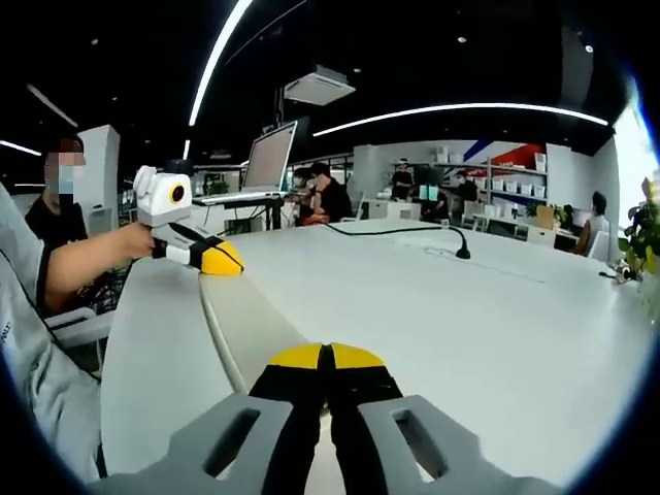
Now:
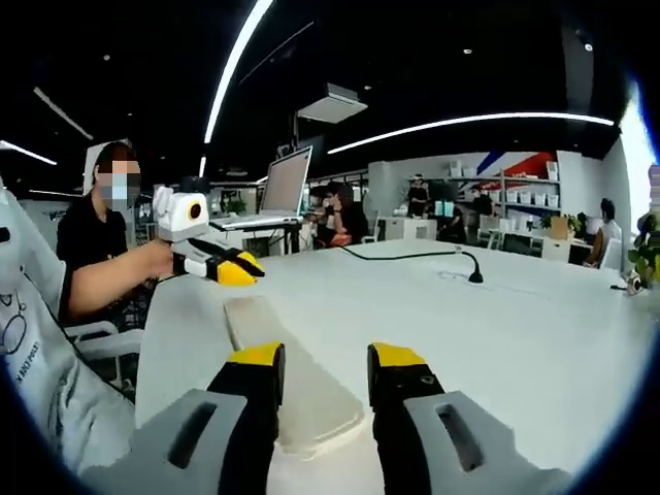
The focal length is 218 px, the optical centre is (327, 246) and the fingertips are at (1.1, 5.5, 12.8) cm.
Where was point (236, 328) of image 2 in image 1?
[213, 309]
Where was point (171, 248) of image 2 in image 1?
[152, 233]
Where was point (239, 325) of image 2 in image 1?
[217, 306]
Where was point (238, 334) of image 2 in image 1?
[216, 315]
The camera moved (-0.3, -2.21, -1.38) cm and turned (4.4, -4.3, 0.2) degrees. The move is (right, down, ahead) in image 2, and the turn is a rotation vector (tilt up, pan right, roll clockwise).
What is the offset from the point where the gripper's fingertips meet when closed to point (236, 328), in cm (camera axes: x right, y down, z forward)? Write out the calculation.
Match in image 1: (213, 309)
Lens distortion: too large to triangulate
Depth by eye ~ 21.0 cm
Right of the camera ~ -9.8 cm
Down from the camera ~ 8.8 cm
From the fingertips = (right, down, depth) - fingertips = (-9.8, 8.8, 21.0) - (1.1, 5.5, 12.8) = (-10.9, 3.3, 8.2) cm
Between the fingers? no
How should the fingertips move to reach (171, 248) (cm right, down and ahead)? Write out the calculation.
Match in image 1: (152, 233)
Lens distortion: too large to triangulate
Depth by eye ~ 24.5 cm
Right of the camera ~ -21.5 cm
Down from the camera ~ 0.1 cm
From the fingertips = (right, down, depth) - fingertips = (-21.5, 0.1, 24.5) - (1.1, 5.5, 12.8) = (-22.6, -5.4, 11.7) cm
Between the fingers? no
